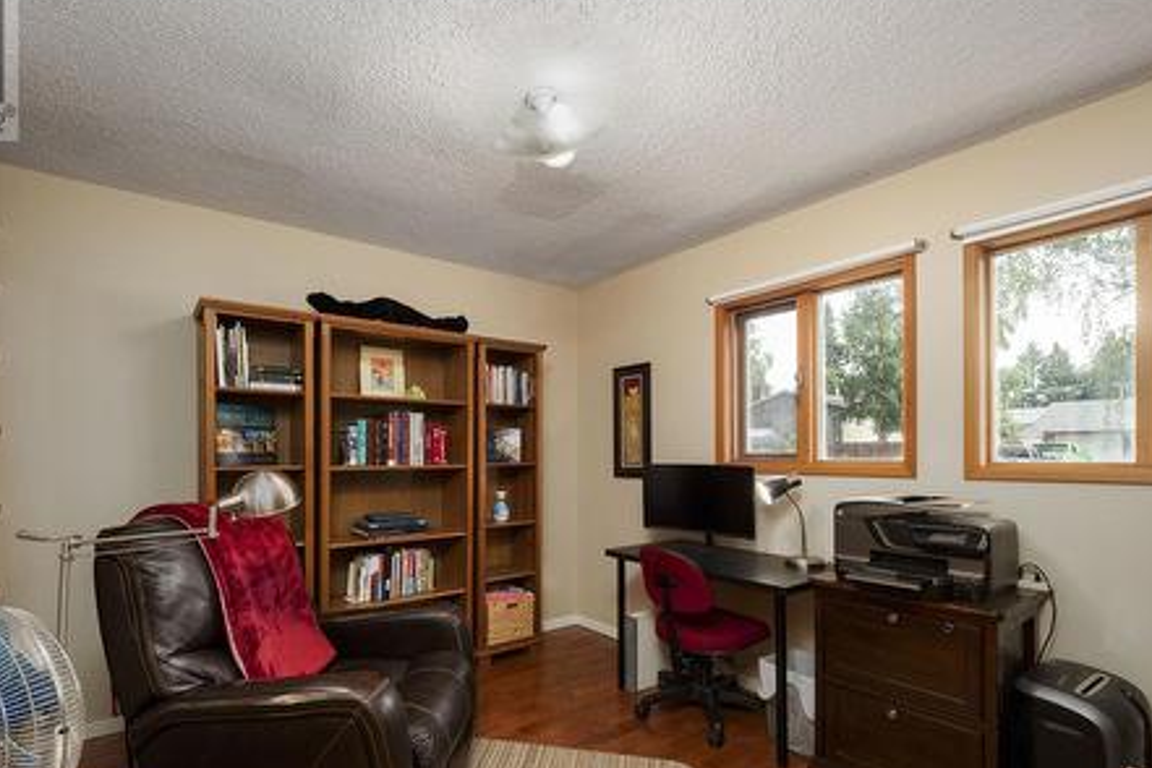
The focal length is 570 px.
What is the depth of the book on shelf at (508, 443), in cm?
349.8
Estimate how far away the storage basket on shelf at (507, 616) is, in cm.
332.6
